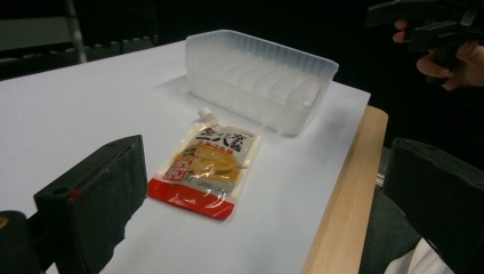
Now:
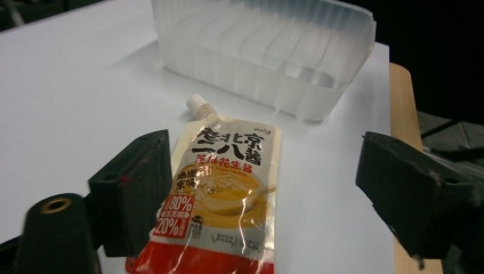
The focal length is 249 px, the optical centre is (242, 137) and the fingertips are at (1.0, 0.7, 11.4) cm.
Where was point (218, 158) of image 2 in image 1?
[212, 143]
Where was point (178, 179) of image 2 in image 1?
[184, 152]
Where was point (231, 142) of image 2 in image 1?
[223, 136]
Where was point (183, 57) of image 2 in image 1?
[201, 84]
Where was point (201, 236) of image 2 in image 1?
[191, 181]
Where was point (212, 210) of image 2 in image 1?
[201, 169]
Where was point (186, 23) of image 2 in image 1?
[206, 62]
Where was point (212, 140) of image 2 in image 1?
[210, 134]
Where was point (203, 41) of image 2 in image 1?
[216, 75]
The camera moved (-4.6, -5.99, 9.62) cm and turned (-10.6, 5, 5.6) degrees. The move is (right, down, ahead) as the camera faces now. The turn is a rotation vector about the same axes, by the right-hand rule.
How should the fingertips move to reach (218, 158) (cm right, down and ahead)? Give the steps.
Match in image 1: (212, 143)
Lens distortion: small
With the camera's turn undone = (212, 143) rotated by (10.6, -5, -5.6) degrees = (188, 100)
Shift in y = 100 − 158 = -58 px
Pixels from centre = 100 − 137 = -37 px
Depth = (focal length × move down − pixels from centre × move ahead) / shift = (249 × (-5.99) − (-37) × 9.62) / (-58) = (-1491.51 − (-355.94)) / (-58) = -1135.57 / (-58) = 19.6 cm
Right of the camera = (x − centre x) × depth / focal length = (218 − 242) × 19.6 / 249 = -1.9 cm
Down from the camera = (y − centre y) × depth / focal length = (158 − 137) × 19.6 / 249 = 1.7 cm
Offset = (right, down, depth) − fingertips = (-1.9, 1.7, 19.6) − (1.0, 0.7, 11.4) = (-2.9, 1.0, 8.2) cm
Between the fingers? no
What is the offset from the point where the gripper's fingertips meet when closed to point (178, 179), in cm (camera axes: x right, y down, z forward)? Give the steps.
Match in image 1: (184, 152)
Lens distortion: small
With the camera's turn undone = (184, 152) rotated by (10.6, -5, -5.6) degrees = (160, 112)
Shift in y = 112 − 179 = -67 px
Pixels from centre = 112 − 137 = -25 px
Depth = (focal length × move down − pixels from centre × move ahead) / shift = (249 × (-5.99) − (-25) × 9.62) / (-67) = (-1491.51 − (-240.5)) / (-67) = -1251.01 / (-67) = 18.7 cm
Right of the camera = (x − centre x) × depth / focal length = (178 − 242) × 18.7 / 249 = -4.8 cm
Down from the camera = (y − centre y) × depth / focal length = (179 − 137) × 18.7 / 249 = 3.2 cm
Offset = (right, down, depth) − fingertips = (-4.8, 3.2, 18.7) − (1.0, 0.7, 11.4) = (-5.8, 2.5, 7.3) cm
Between the fingers? no
